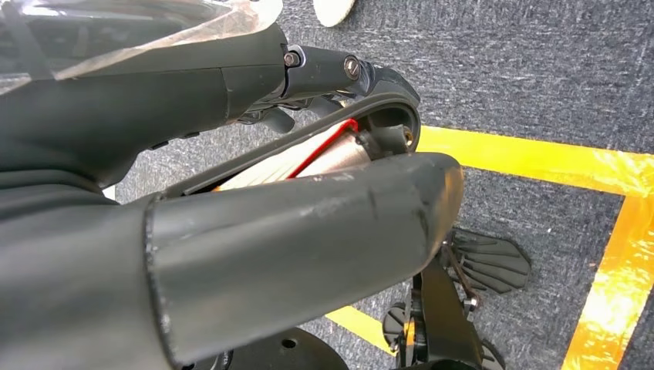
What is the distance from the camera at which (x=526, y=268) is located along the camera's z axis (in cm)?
54.0
